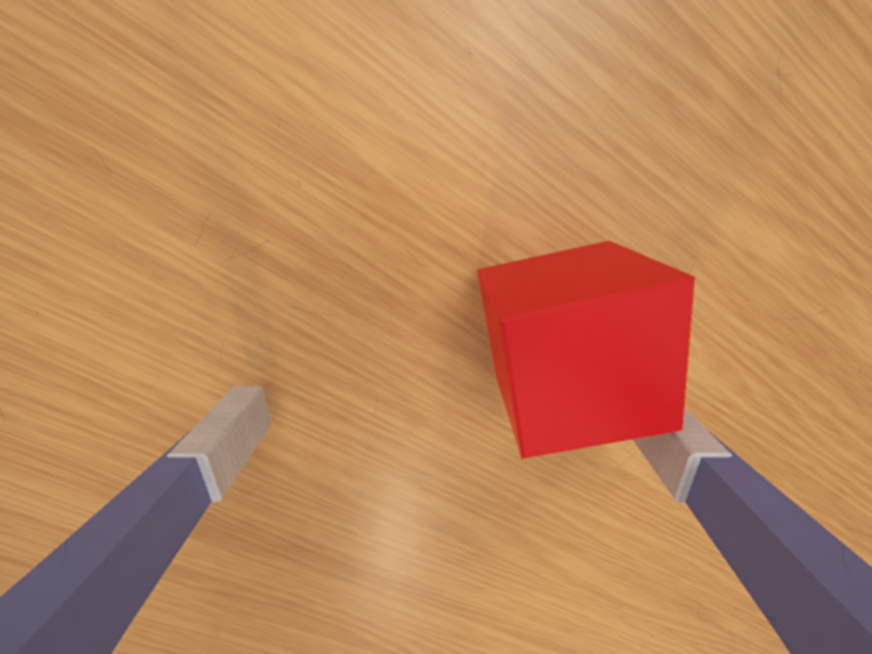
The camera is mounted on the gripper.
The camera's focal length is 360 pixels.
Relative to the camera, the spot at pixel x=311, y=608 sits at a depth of 7 inches.
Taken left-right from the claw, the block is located 1 inch to the right.
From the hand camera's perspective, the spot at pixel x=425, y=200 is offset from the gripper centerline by 2 inches up.
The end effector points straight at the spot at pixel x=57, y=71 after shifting 4 inches to the left and 3 inches up.
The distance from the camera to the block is 3 inches.
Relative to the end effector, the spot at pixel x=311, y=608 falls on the left.
